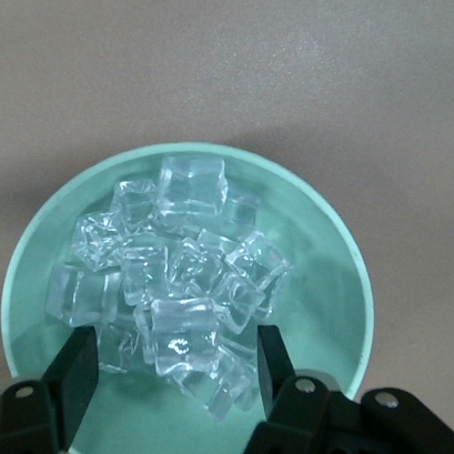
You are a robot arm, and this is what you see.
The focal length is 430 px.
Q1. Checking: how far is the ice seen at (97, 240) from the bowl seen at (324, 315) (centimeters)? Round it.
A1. 10

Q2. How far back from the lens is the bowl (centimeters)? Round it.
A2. 17

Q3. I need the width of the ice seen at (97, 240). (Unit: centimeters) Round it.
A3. 2

